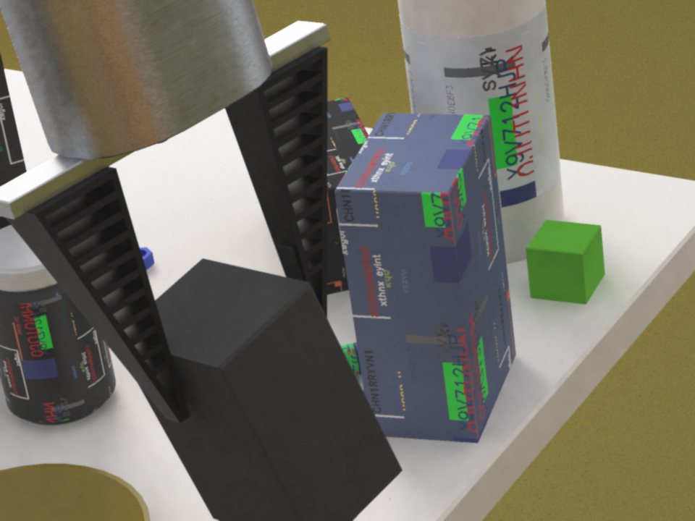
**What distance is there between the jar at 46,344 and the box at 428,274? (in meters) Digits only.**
0.23

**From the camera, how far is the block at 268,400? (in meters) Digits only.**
0.71

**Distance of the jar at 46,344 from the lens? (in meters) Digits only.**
1.28

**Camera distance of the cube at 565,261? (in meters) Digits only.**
1.34

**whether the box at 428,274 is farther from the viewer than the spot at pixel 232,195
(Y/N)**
N

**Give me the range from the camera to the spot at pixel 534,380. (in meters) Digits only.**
1.29

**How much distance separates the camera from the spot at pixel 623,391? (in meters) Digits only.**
2.43

